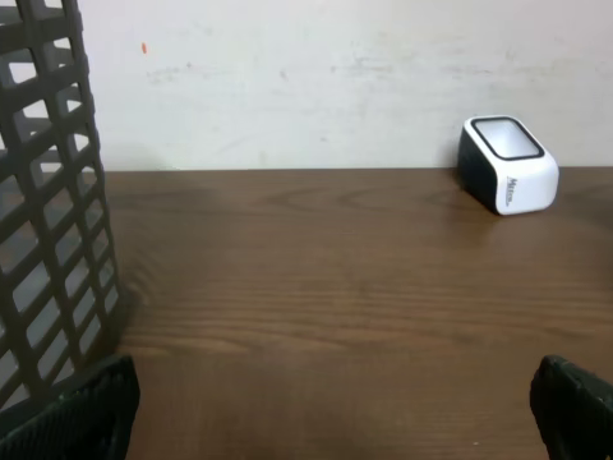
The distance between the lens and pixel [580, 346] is 31.5 cm.
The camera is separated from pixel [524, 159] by 47.3 cm.
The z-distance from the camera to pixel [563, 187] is 55.5 cm.
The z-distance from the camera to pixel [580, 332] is 32.8 cm.
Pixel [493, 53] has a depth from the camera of 54.4 cm.
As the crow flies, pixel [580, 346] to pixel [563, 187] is 31.8 cm.
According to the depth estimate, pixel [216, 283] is 40.0 cm from the camera.
